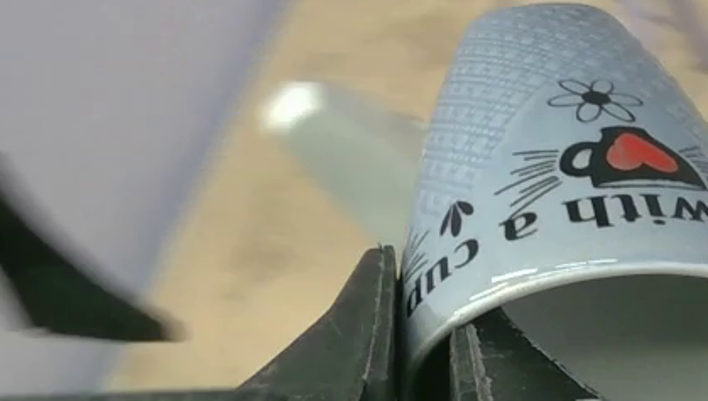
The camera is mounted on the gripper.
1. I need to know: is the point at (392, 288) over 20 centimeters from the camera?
No
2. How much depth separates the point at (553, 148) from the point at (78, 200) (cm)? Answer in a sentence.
The extra depth of the point at (78, 200) over the point at (553, 148) is 71.5 centimeters.
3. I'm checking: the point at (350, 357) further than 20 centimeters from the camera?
No
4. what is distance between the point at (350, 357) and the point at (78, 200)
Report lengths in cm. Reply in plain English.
Straight-line distance, the point at (350, 357) to the point at (78, 200): 79.5 centimeters.
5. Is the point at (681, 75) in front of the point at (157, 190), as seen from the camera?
Yes
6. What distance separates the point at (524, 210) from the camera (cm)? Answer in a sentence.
The camera sees the point at (524, 210) at a depth of 10.8 centimeters.
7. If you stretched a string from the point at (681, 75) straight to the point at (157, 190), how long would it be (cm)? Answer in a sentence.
The Euclidean distance from the point at (681, 75) to the point at (157, 190) measures 60.3 centimeters.
